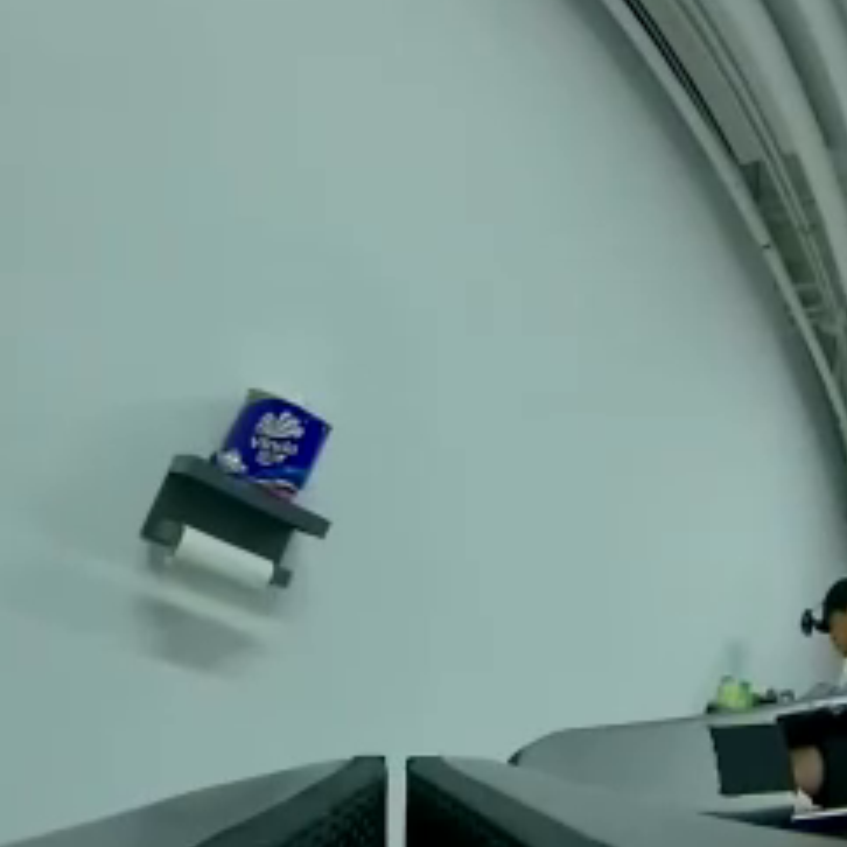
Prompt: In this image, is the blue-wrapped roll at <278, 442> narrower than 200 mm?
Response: Yes

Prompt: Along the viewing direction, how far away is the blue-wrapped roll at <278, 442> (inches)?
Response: Its depth is about 21.1 in.

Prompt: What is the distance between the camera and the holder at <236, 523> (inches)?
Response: It's roughly 24.2 in from the lens.

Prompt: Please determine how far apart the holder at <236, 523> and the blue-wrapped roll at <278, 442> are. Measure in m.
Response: 0.135 m

